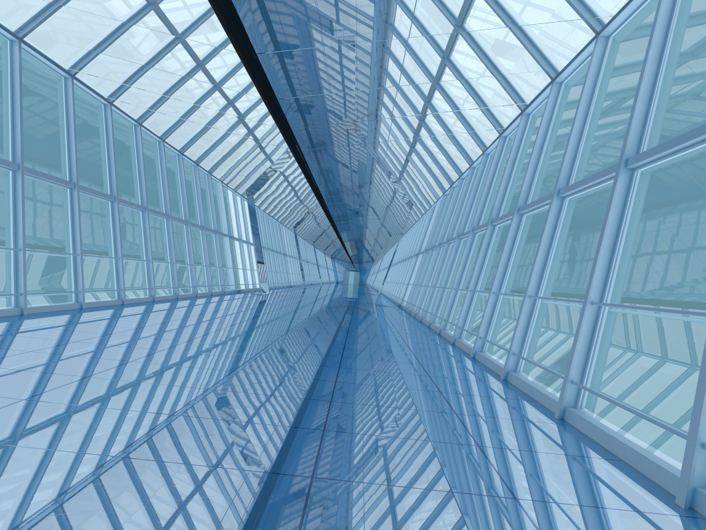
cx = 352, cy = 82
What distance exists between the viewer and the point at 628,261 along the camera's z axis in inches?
1108

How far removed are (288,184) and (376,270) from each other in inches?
1775

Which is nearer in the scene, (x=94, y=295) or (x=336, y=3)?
(x=336, y=3)

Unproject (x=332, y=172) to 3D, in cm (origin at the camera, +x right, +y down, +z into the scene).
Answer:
(-56, 245, 1602)

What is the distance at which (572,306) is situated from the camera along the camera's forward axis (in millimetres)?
23375

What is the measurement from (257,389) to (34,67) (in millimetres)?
41243

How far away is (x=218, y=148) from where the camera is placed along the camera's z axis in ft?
52.9

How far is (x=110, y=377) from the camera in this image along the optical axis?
490 centimetres

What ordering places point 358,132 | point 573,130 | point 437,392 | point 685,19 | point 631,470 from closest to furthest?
point 631,470
point 437,392
point 573,130
point 358,132
point 685,19

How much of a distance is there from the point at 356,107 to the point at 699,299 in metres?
30.0

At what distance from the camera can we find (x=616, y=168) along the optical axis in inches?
227

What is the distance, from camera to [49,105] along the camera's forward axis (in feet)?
124

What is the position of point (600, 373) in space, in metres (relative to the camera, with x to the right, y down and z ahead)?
(10.54, 12.33, 24.83)

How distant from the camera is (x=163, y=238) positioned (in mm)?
31315

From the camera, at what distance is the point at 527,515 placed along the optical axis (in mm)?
2669

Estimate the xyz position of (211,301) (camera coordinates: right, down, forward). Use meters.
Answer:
(-4.06, 6.24, 16.71)

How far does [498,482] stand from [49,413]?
2722 mm

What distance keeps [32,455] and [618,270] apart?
2901cm

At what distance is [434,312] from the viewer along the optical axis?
47.4 feet

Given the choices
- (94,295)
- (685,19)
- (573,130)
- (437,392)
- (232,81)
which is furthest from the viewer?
(685,19)

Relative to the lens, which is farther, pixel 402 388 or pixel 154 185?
pixel 154 185

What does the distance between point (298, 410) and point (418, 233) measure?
21552 mm

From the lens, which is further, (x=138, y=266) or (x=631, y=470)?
(x=138, y=266)
